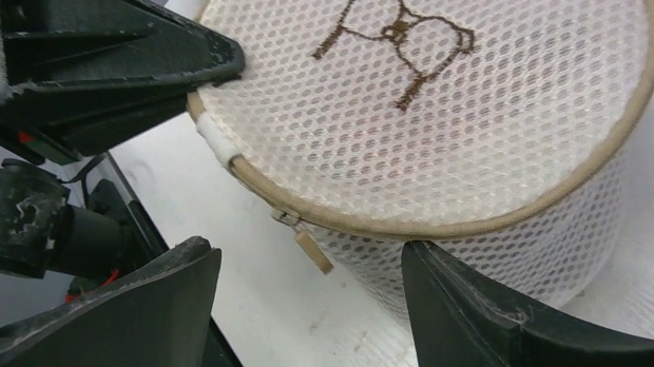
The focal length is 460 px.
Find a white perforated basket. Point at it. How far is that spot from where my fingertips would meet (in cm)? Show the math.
Where the fingertips would meet: pixel (308, 247), depth ≈ 14.9 cm
White perforated basket: pixel (427, 113), depth ≈ 15.4 cm
Ahead = object depth − fingertip depth = 15.4 − 14.9 = 0.5 cm
Right of the fingertips ≈ 4.0 cm
Down from the fingertips ≈ -4.4 cm
Total distance = √(ahead² + right² + down²) = √(0.5² + 4.0² + (-4.4)²) = 6.0 cm
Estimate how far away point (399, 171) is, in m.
0.148
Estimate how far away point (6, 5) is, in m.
0.158
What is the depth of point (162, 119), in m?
0.183
